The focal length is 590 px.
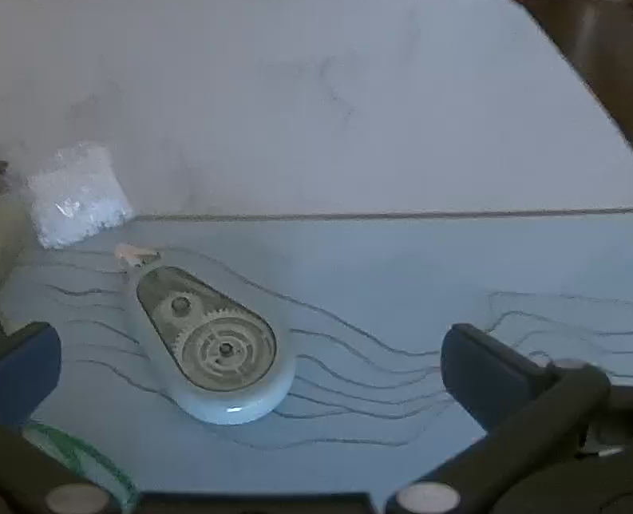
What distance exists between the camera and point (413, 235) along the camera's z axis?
27.9 cm

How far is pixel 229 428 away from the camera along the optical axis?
21.4 centimetres

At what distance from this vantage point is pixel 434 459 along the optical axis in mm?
207

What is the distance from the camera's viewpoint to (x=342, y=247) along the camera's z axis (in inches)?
10.73

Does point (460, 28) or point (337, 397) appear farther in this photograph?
point (460, 28)

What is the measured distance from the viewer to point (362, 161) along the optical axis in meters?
0.313

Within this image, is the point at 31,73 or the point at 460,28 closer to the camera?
the point at 31,73

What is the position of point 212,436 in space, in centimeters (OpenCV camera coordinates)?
(-3.7, 6.7, 21.1)

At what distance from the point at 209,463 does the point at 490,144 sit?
22.8 cm

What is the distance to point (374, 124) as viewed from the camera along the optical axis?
1.098 ft

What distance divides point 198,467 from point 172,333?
0.053m

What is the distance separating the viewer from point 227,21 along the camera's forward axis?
1.347ft

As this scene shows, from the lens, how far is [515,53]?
393 mm

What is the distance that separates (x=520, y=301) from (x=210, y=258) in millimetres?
140

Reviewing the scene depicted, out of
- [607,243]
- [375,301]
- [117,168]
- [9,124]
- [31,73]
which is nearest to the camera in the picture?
[375,301]

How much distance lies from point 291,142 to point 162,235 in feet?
0.302

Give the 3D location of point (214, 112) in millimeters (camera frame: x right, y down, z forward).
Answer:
(-60, -85, 339)

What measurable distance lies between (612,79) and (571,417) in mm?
2054

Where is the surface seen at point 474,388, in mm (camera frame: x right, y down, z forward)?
(32, 27, 116)

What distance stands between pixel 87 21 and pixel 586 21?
86.11 inches

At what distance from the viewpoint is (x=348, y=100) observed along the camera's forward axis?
34.9 cm

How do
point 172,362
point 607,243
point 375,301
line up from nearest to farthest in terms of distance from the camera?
point 172,362, point 375,301, point 607,243

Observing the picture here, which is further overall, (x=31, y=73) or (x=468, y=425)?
(x=31, y=73)
